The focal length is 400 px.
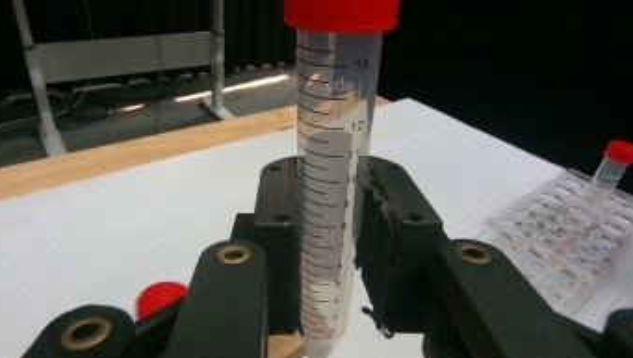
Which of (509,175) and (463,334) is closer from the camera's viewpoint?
(463,334)

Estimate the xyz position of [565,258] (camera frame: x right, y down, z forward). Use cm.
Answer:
(17.5, 5.6, 29.4)

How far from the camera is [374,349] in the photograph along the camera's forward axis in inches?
11.40

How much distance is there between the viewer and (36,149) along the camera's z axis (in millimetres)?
1516

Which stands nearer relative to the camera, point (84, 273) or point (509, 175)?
point (84, 273)

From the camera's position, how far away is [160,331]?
0.218 ft

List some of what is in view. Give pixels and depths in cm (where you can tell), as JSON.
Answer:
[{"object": "red cap", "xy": [160, 295]}, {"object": "tray", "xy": [570, 229], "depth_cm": 32.8}, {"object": "graduated tube", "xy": [335, 169], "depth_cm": 7.8}]

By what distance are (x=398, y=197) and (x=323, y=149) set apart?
20mm

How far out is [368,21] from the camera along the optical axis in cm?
6.3

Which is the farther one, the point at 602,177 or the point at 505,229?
the point at 602,177

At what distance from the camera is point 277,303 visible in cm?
8.2

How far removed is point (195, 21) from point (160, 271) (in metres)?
2.087

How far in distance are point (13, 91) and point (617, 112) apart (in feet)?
7.463

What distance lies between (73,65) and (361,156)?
1799mm

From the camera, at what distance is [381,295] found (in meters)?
0.084

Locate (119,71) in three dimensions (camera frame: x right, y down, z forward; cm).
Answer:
(-83.8, -45.8, 165.9)

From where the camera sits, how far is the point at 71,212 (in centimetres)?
36.2

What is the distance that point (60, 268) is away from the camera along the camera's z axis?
306 mm
